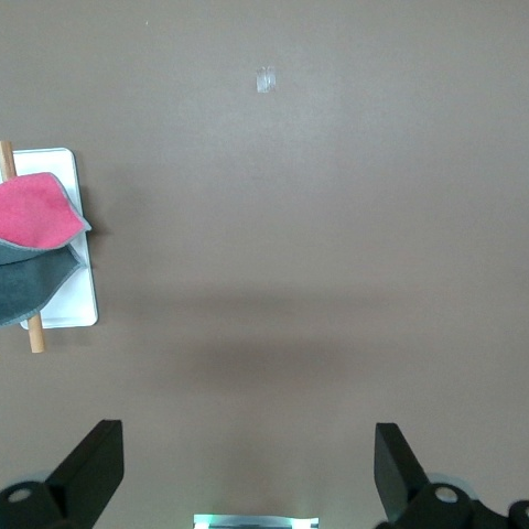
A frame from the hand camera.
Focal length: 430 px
Question: right shift needed to reach the cloth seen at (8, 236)? Return JSON.
Answer: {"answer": false}

Question: What forward advance puts the fingertips level with the cloth in cm? No need to be exact. Return JSON.
Answer: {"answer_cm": 30}

